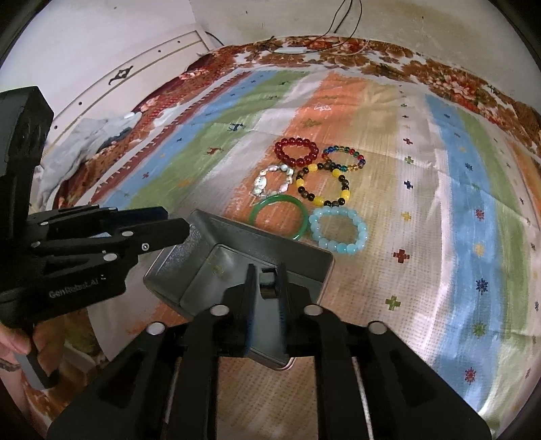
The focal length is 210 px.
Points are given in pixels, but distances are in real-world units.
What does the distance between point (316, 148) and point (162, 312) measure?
1.050 ft

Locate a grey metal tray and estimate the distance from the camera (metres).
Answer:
(200, 230), 0.206 metres

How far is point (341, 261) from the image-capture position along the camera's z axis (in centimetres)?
21.0

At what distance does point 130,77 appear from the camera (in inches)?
24.32

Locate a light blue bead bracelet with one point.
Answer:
[339,230]

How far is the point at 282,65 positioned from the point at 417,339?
0.852 m

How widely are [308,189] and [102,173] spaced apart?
0.516 m

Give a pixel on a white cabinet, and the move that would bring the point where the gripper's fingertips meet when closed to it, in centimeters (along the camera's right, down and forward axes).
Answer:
(118, 84), offset (-67.7, -64.7, 45.7)

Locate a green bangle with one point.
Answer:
(300, 216)

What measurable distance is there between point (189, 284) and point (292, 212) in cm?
15.0

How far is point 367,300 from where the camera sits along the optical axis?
17.8cm

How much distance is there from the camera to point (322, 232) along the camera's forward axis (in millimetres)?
234

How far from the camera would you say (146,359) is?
4.6 centimetres

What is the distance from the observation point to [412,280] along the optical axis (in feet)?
0.576

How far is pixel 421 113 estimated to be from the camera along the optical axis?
0.342m

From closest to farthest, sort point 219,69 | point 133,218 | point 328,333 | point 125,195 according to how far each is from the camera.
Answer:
1. point 328,333
2. point 133,218
3. point 125,195
4. point 219,69

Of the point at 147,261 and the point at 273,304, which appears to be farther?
the point at 147,261

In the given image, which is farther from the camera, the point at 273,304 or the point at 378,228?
the point at 378,228

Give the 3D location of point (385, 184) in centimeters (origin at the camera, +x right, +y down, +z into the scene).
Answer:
(16.2, -5.1, 25.5)

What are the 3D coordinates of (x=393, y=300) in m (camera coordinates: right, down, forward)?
(0.122, 0.078, 0.169)

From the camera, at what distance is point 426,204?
0.223m
